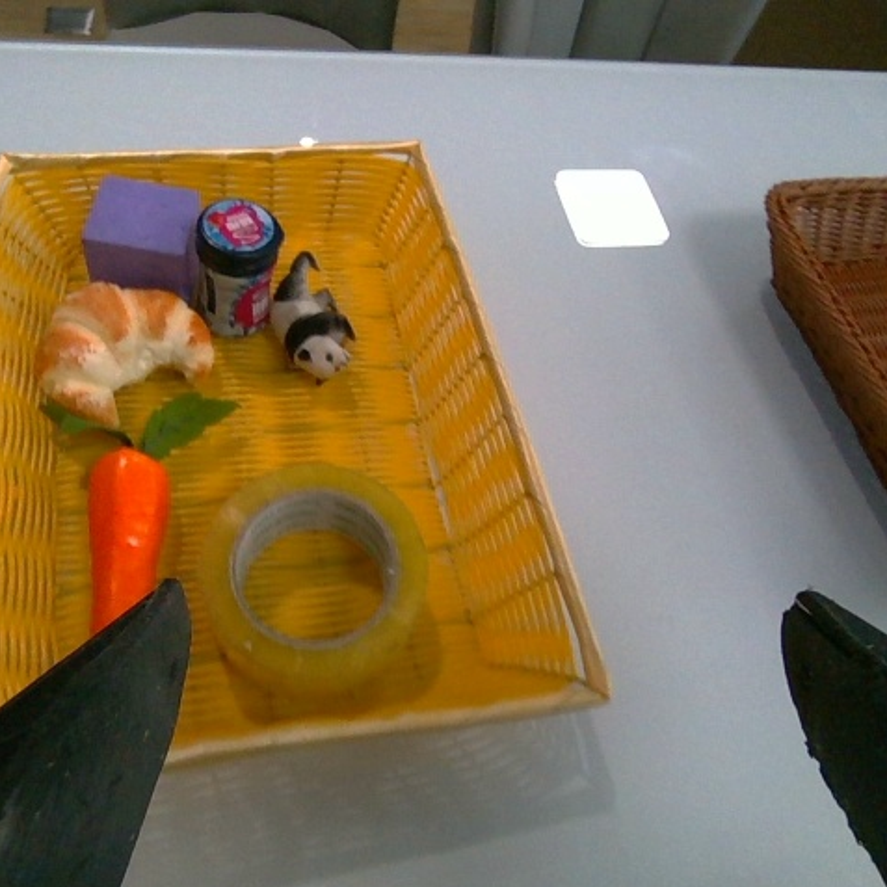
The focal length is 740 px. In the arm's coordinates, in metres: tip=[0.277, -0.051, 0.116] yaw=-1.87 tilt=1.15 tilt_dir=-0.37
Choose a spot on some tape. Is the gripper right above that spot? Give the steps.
Tape: at (304, 497)
Going straight down, the gripper lands at: (313, 870)
Error right in the picture ≈ -0.023 m
Error up in the picture ≈ 0.159 m
Picture right, in the arm's axes = (cos(yaw), sin(yaw)) = (cos(-1.87), sin(-1.87)) = (-0.295, -0.956)
Picture up, in the arm's axes = (-sin(yaw), cos(yaw)) = (0.956, -0.295)
Move = error right × picture right + error up × picture up = -0.023 × (-0.295, -0.956) + 0.159 × (0.956, -0.295) = (0.159, -0.025) m
Goal = tip + move = (0.277, -0.051) + (0.159, -0.025) = (0.436, -0.076) m
Distance to move = √(0.159² + (-0.025)²) = 0.161 m
Lined up (within 0.02 m)? 0.161 ≥ 0.02, so no
